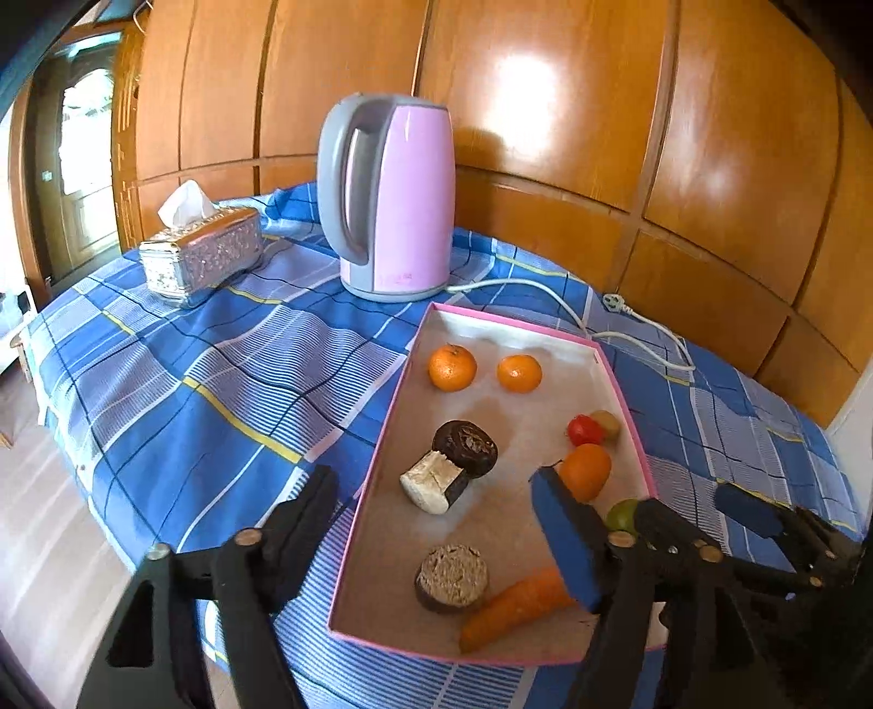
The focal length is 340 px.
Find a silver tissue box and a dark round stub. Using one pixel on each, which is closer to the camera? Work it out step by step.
Silver tissue box: pixel (186, 262), depth ≈ 31.8 cm
Dark round stub: pixel (462, 442), depth ≈ 20.8 cm
Compare the depths: 20.8 < 31.8
Closer: dark round stub
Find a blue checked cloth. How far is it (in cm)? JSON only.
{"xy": [186, 422], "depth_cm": 21.0}
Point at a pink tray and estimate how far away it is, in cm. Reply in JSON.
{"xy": [374, 609], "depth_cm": 14.0}
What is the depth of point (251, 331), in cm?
32.3
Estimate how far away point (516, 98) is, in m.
0.366
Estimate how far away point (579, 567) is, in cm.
7.0
